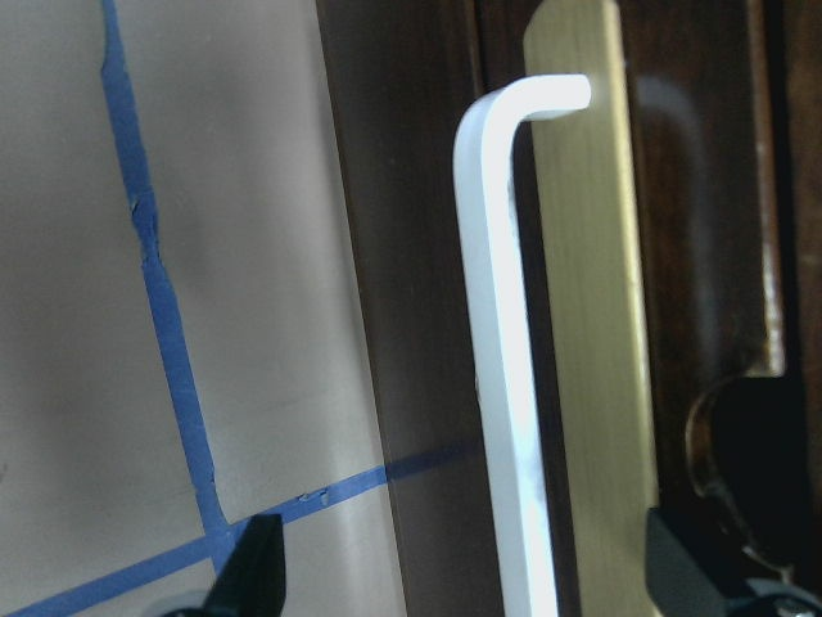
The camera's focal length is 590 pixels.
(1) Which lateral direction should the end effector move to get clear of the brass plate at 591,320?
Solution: left
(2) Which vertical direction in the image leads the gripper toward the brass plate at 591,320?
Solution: up
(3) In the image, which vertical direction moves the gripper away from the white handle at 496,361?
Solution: down
